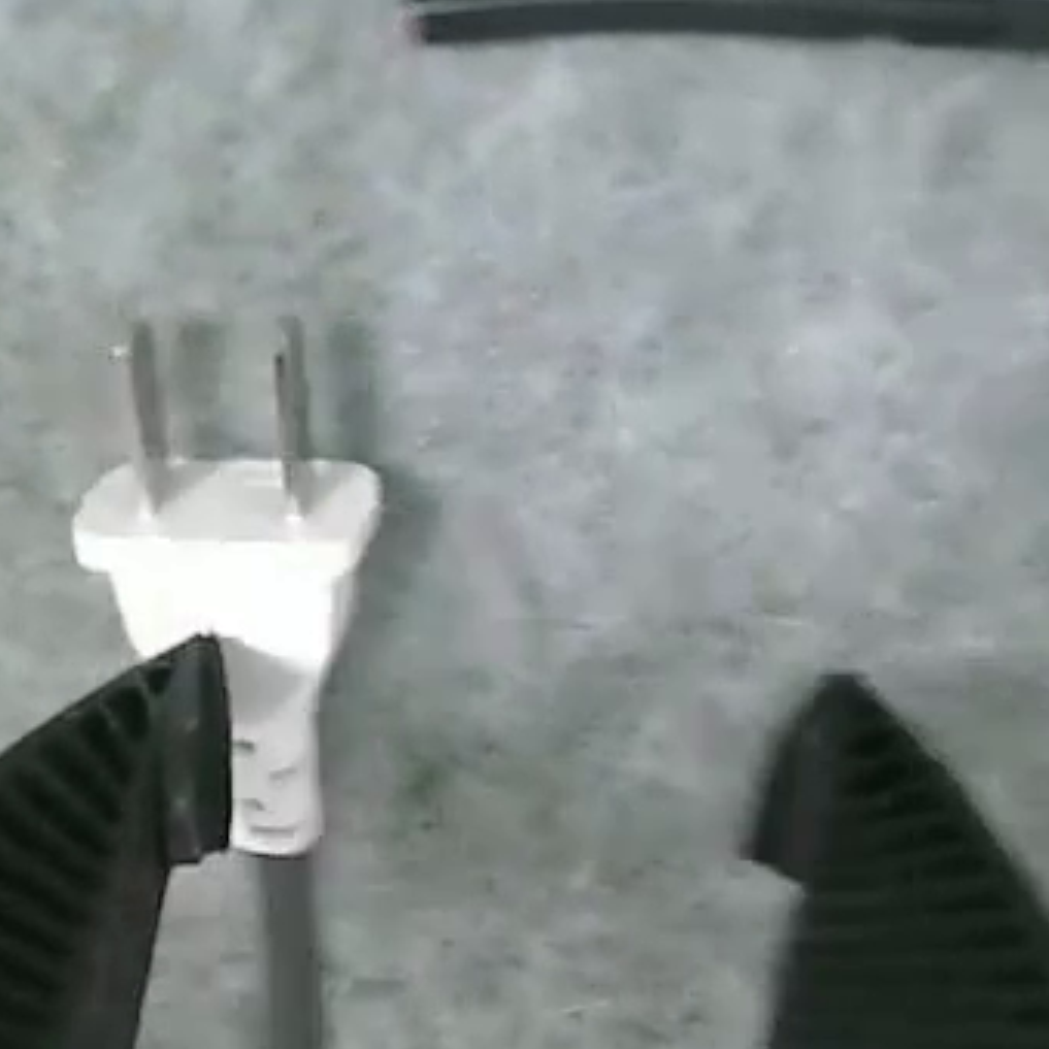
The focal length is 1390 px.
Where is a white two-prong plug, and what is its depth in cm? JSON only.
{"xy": [233, 549], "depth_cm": 11.3}
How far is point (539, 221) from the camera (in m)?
0.111
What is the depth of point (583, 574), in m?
0.125
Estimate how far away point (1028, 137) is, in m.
0.106
